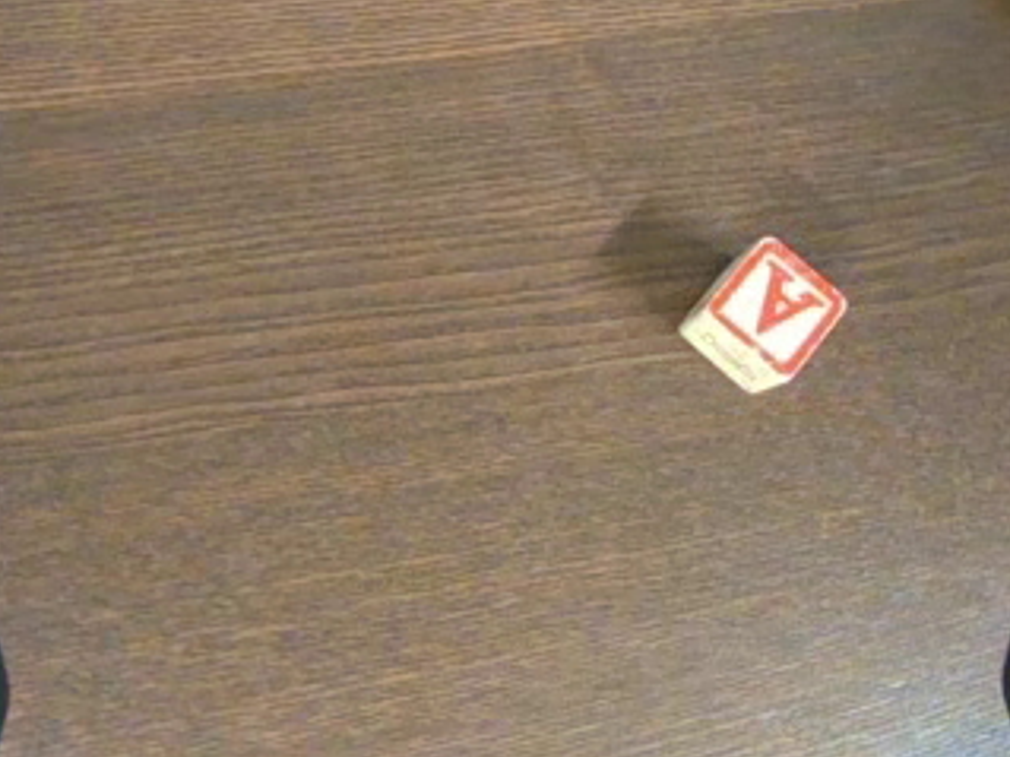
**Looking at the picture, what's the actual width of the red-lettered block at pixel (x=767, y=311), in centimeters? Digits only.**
3.2

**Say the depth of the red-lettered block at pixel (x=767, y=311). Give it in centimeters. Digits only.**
28.0

